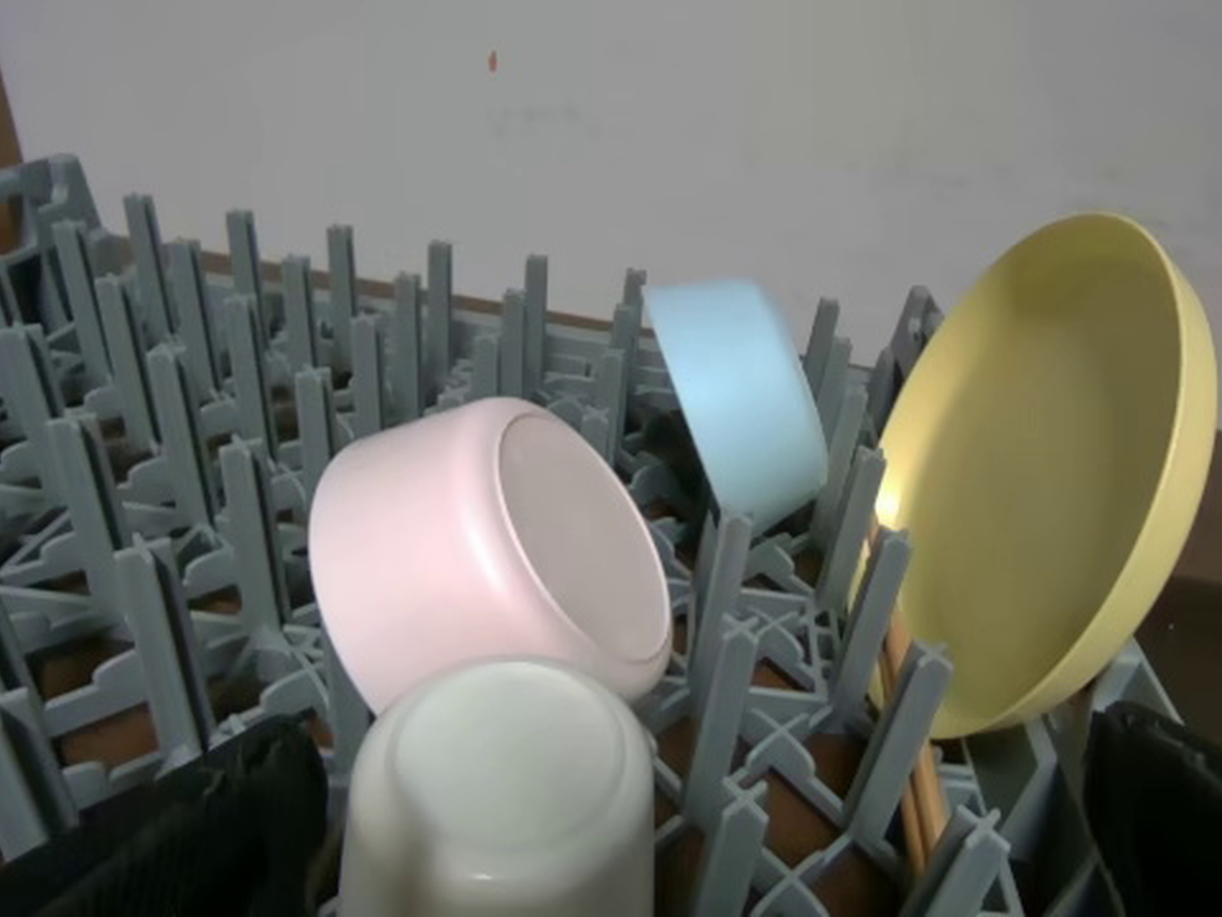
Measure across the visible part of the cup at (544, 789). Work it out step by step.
True span ~ 5.6 cm
Endpoints: (352, 789), (653, 789)
Span in pixels = 653 - 352 = 301 px
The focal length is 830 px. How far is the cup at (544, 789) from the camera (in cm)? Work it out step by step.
Distance = focal length * true span / span in pixels = 830 * 5.6 / 301 = 15.4 cm
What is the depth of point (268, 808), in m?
0.085
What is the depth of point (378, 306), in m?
0.514
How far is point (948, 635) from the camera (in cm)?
30.2
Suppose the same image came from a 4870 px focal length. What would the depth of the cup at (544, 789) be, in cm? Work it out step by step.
Distance = focal length * true span / span in pixels = 4870 * 5.6 / 301 = 90.6 cm
